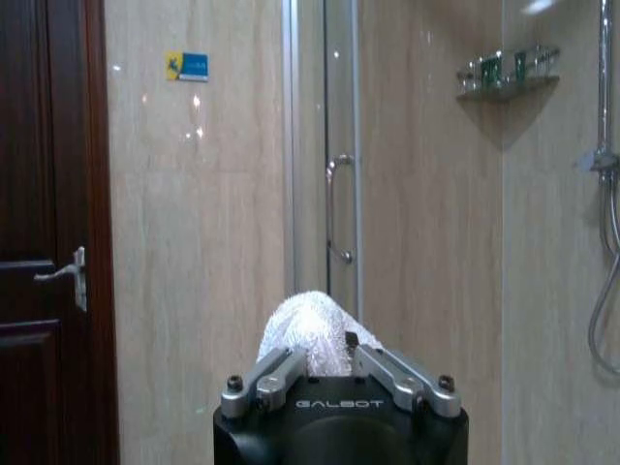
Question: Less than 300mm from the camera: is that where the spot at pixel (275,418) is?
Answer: Yep.

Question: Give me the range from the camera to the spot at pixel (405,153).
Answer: Roughly 113.1cm.

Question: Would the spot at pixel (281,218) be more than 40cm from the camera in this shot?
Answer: Yep.

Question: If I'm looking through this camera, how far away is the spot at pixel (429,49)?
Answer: Roughly 115.2cm.

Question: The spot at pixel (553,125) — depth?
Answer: Roughly 103.6cm.

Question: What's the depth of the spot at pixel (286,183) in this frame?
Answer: Roughly 100.5cm.

